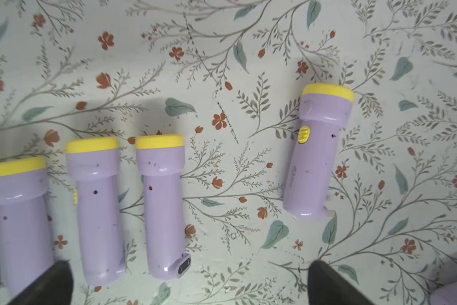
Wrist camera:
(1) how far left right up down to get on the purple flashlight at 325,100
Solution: right by 11.8 cm and up by 1.4 cm
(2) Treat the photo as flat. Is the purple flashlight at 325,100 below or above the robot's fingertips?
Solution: above
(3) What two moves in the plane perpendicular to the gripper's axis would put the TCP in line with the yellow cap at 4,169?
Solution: left by 15.1 cm and down by 2.4 cm
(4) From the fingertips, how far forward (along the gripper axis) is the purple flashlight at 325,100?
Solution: approximately 14.6 cm
